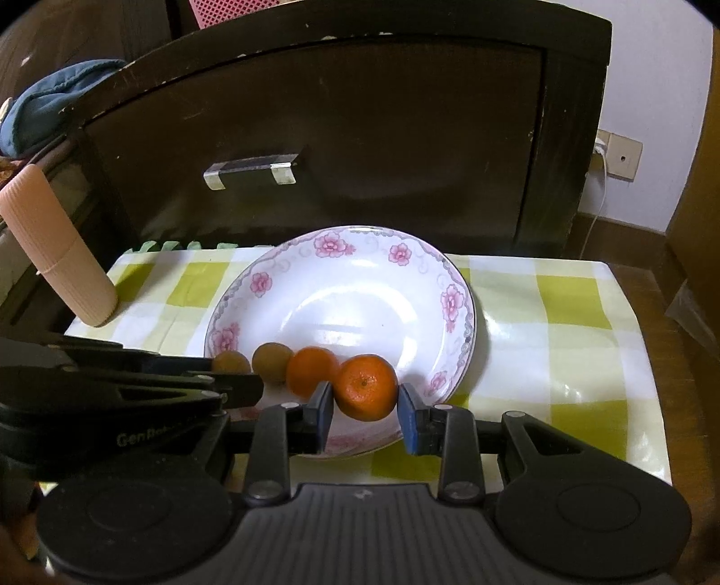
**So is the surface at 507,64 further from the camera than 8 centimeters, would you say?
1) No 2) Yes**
2

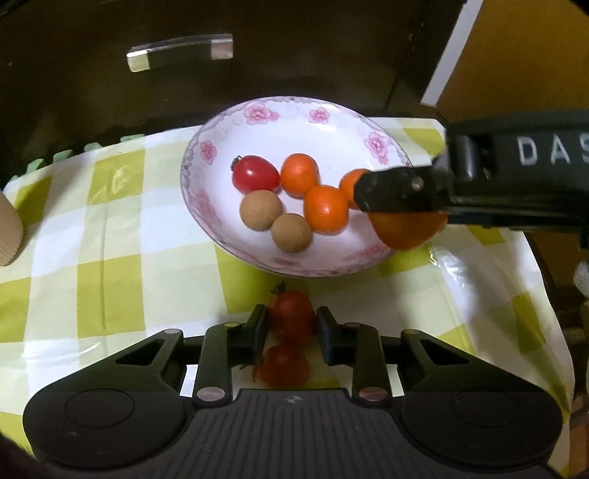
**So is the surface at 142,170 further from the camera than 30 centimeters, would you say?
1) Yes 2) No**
2

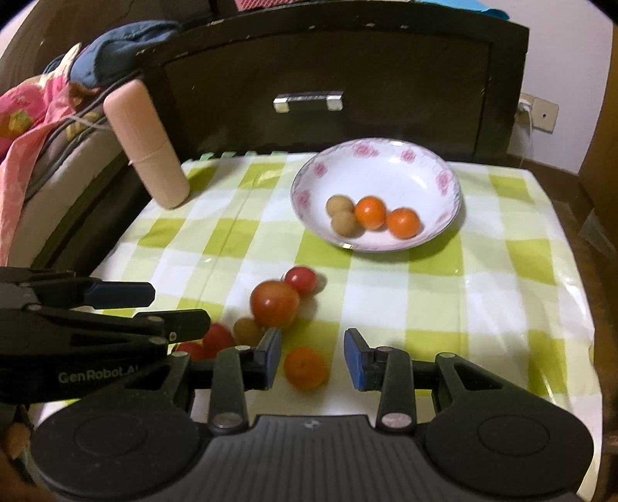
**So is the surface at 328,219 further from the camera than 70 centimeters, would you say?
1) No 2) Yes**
1

